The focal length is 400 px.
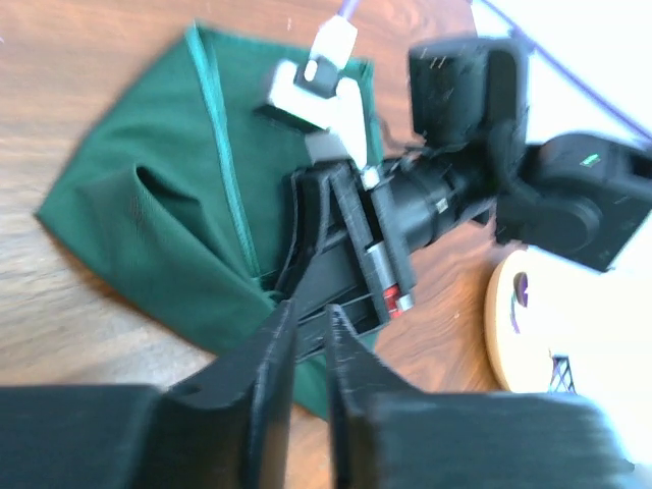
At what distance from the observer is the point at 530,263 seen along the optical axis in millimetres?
585

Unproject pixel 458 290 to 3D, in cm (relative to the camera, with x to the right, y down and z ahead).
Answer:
(14.5, 5.0, 45.6)

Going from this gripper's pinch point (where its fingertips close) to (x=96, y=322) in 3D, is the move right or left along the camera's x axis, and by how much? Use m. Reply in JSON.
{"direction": "left", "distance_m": 0.106}

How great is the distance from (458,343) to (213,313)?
1.005 ft

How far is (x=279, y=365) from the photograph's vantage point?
0.094 metres

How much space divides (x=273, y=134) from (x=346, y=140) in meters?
0.079

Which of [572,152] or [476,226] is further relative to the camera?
[476,226]

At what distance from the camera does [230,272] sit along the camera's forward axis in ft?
0.728

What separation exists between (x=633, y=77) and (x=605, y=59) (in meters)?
0.046

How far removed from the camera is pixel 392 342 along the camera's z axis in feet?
1.159

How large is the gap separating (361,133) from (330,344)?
0.159 meters

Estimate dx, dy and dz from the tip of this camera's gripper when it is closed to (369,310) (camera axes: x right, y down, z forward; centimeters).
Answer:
(3.1, 1.4, 9.5)

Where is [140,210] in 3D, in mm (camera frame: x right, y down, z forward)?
(-95, -18, 194)

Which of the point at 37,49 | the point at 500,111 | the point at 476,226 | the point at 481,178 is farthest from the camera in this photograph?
the point at 476,226

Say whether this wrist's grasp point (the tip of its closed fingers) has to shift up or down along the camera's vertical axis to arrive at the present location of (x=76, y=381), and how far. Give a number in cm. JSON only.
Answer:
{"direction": "down", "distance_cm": 3.7}

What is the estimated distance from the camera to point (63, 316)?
0.180m

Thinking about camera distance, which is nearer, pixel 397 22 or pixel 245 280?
pixel 245 280

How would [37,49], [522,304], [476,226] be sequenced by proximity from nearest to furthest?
[37,49]
[476,226]
[522,304]

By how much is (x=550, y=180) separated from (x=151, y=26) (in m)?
0.247

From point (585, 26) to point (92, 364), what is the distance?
0.726 m

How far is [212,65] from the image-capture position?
25.3 cm

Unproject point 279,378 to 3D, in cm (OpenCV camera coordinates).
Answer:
(-1.3, 3.1, 9.5)

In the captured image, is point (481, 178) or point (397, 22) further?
point (397, 22)

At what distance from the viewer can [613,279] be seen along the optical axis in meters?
0.624

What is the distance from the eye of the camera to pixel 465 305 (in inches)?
18.16

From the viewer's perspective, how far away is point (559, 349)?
705 millimetres

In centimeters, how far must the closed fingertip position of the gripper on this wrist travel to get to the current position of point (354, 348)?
5.1
